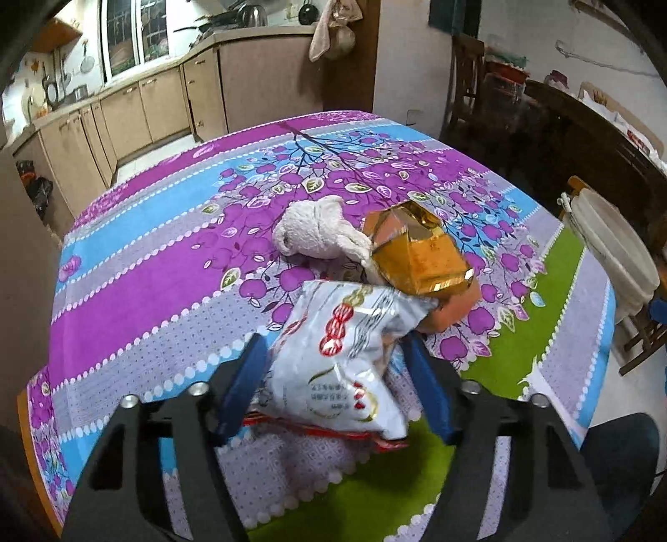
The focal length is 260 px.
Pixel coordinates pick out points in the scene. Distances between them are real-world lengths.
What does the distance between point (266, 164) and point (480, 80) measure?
70.88 inches

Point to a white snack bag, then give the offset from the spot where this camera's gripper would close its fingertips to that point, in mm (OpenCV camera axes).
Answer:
(346, 359), offset (4, -4, -40)

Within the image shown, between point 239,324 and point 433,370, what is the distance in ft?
0.375

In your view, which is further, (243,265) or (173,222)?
(173,222)

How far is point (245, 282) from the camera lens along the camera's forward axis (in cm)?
16.8

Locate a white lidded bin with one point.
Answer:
(613, 246)

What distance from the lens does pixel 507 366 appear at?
131mm

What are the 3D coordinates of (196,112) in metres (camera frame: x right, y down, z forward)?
(-0.978, -1.138, 1.322)

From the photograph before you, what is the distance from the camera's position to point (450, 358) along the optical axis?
137mm

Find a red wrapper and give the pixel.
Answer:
(380, 437)

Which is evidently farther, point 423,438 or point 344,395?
point 423,438

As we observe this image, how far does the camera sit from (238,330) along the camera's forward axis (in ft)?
0.474

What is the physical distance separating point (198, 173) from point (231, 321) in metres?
0.223

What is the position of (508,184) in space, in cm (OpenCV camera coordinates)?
(25.3, -13.3, 29.4)

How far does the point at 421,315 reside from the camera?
108mm

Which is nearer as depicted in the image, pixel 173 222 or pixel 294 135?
pixel 173 222

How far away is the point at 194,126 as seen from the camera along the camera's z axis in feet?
5.195

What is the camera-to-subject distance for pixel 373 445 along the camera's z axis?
0.107 m

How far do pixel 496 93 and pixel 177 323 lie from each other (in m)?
1.975

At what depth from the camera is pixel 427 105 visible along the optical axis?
1153 millimetres

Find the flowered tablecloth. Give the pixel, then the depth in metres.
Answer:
[167,259], 0.178 metres
